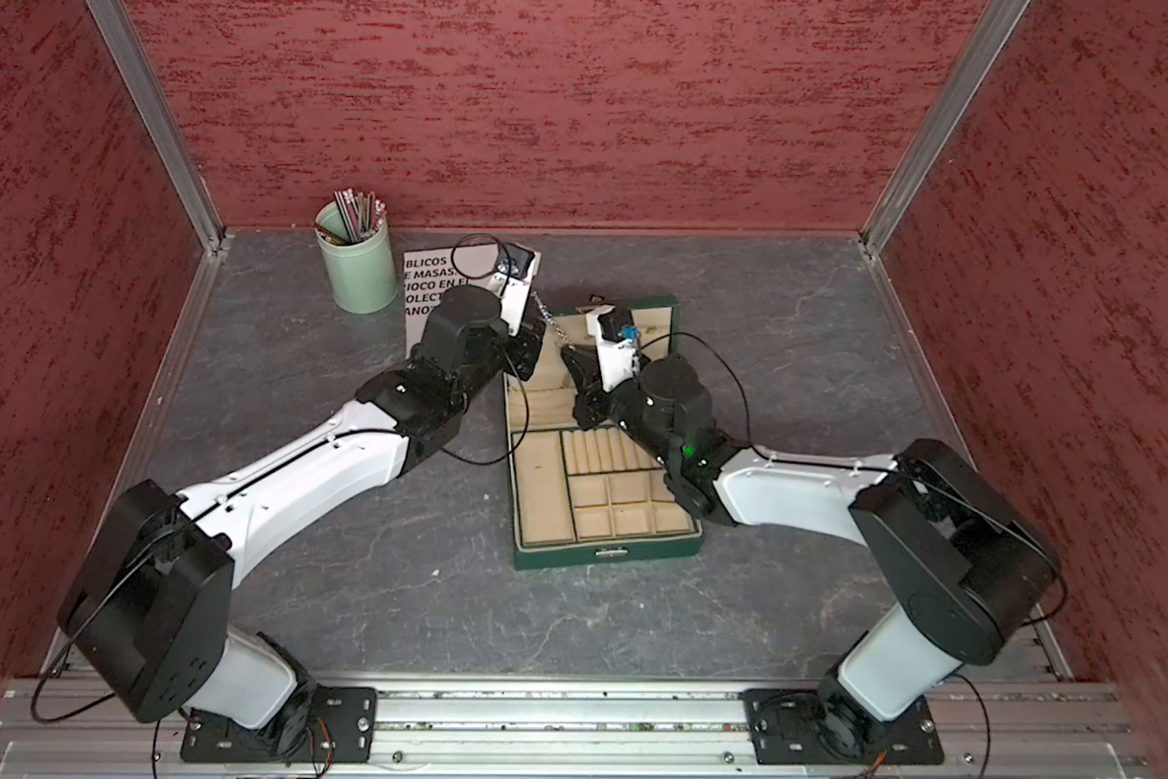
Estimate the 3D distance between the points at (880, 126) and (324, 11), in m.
0.86
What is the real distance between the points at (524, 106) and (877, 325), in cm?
66.9
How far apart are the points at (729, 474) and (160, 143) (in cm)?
96.3
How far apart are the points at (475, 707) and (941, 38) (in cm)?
107.1
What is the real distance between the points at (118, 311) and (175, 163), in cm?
26.9
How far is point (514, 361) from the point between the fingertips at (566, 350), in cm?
15.0
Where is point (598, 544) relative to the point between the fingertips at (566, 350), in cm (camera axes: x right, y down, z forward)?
3.5, 22.7, -5.7
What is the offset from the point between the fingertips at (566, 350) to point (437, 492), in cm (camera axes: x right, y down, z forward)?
-16.9, 19.3, 4.4
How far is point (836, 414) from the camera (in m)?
1.02
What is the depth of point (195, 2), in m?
0.94
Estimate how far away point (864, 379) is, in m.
1.05
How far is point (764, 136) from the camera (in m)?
1.11
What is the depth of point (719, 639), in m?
0.82
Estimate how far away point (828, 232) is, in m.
1.26
